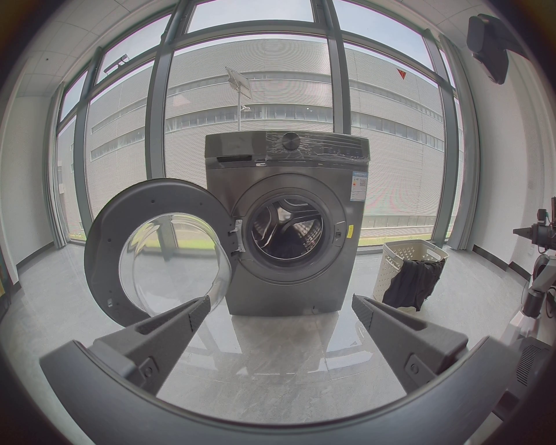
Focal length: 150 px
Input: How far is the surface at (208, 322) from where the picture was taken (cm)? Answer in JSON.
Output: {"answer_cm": 64.8}
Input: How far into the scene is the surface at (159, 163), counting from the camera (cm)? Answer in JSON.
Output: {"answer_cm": 101.5}
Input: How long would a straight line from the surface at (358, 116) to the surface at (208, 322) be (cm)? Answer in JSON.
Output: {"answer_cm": 172.3}
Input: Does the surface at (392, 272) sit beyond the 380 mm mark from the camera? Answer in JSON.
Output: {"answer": true}
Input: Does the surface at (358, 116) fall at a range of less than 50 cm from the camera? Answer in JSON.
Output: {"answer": false}
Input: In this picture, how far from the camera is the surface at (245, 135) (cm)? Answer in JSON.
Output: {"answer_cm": 44.9}
